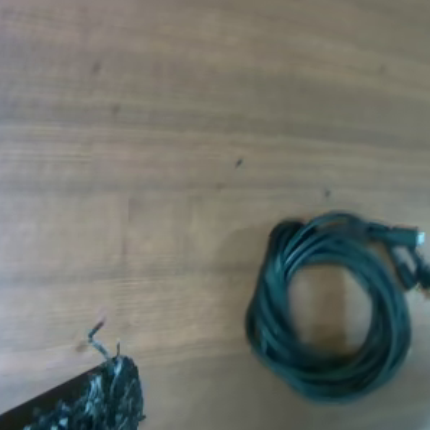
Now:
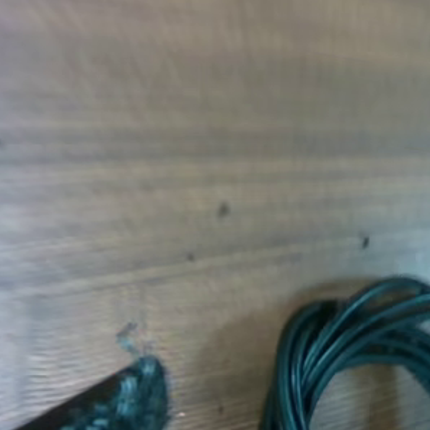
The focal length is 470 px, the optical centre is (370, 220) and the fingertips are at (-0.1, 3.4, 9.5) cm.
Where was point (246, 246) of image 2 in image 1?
[251, 185]
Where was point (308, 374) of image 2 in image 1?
[285, 259]
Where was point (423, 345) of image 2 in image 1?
[359, 253]
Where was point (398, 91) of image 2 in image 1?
[354, 102]
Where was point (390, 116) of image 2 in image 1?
[347, 117]
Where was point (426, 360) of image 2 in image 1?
[360, 262]
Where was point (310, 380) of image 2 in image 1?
[287, 263]
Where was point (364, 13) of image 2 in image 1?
[334, 50]
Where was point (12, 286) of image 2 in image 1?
[121, 190]
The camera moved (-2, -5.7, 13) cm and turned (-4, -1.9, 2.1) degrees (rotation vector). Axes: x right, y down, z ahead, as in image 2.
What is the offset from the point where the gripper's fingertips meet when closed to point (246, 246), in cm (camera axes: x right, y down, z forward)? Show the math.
In image 1: (251, 185)
Lens distortion: small
Without the rotation = (251, 185) rotated by (4, 1.9, -2.1) degrees = (265, 156)
Disparity in y = 156 - 246 = -90 px
Pixels from centre = 156 - 220 = -64 px
Depth = (focal length × move down - pixels from centre × move ahead) / disparity = (470 × (-5.7) - (-64) × 13) / (-90) = (-2679 - (-832)) / (-90) = -1847 / (-90) = 20.5 cm
Right of the camera = (x - centre x) × depth / focal length = (246 - 370) × 20.5 / 470 = -5.4 cm
Down from the camera = (y - centre y) × depth / focal length = (246 - 220) × 20.5 / 470 = 1.1 cm
Offset = (right, down, depth) - fingertips = (-5.4, 1.1, 20.5) - (-0.1, 3.4, 9.5) = (-5.3, -2.3, 11.0) cm
If I closed now, would that point be between the fingertips? no
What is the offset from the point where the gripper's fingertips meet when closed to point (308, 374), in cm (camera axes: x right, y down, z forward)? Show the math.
In image 1: (285, 259)
Lens distortion: small
Without the rotation = (285, 259) rotated by (4, 1.9, -2.1) degrees = (302, 229)
Disparity in y = 229 - 374 = -145 px
Pixels from centre = 229 - 220 = 9 px
Depth = (focal length × move down - pixels from centre × move ahead) / disparity = (470 × (-5.7) - 9 × 13) / (-145) = (-2679 - 117) / (-145) = -2796 / (-145) = 19.3 cm
Right of the camera = (x - centre x) × depth / focal length = (308 - 370) × 19.3 / 470 = -2.5 cm
Down from the camera = (y - centre y) × depth / focal length = (374 - 220) × 19.3 / 470 = 6.3 cm
Offset = (right, down, depth) - fingertips = (-2.5, 6.3, 19.3) - (-0.1, 3.4, 9.5) = (-2.4, 2.9, 9.8) cm
If I closed now, would that point be between the fingertips? no
